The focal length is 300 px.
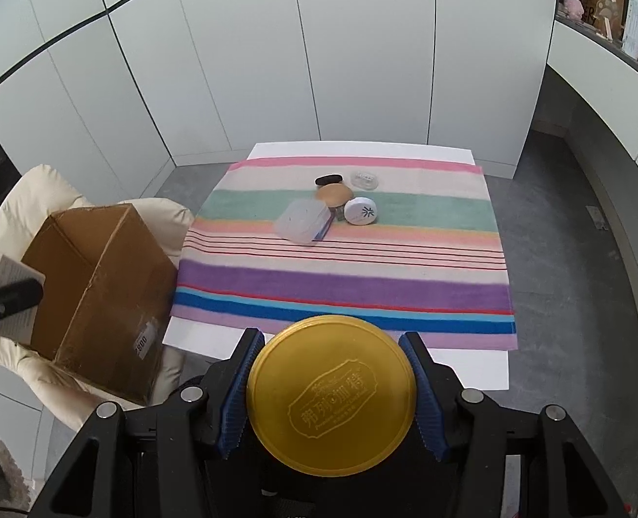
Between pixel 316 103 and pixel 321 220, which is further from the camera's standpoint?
pixel 316 103

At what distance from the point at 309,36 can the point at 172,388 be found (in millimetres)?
1148

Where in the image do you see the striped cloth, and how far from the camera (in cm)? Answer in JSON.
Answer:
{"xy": [341, 283], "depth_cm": 47.2}

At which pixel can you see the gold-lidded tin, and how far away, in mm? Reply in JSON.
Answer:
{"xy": [331, 393], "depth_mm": 89}

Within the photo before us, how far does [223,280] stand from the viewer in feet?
1.658

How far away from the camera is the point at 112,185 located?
45.56 inches

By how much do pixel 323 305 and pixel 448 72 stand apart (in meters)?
0.975

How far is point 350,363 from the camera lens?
3.63 inches

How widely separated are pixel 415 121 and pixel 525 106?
47.7cm

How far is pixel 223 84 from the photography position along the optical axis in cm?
110.8

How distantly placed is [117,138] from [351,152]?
46.75 inches

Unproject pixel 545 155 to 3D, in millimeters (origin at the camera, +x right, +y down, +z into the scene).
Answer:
(1245, -577, 1243)

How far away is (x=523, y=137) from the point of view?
0.980 m

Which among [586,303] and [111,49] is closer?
[586,303]

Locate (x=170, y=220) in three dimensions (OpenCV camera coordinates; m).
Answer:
(-0.302, -0.078, 0.557)

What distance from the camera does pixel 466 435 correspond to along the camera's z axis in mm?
61

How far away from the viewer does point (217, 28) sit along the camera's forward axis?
876 millimetres

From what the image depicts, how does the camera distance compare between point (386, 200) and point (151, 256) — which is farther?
point (386, 200)

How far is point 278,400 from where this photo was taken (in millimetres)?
89
